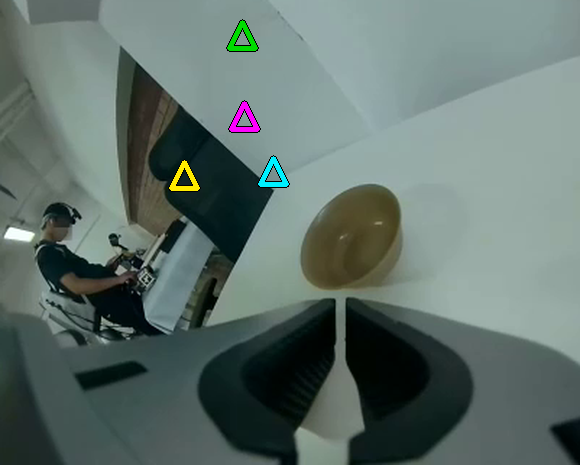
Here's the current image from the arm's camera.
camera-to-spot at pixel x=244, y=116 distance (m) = 0.470
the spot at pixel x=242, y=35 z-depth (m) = 0.293
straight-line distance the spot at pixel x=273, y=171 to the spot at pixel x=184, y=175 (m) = 0.467
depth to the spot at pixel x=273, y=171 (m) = 0.612
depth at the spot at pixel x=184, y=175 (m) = 0.865
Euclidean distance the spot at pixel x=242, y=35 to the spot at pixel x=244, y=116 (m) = 0.190
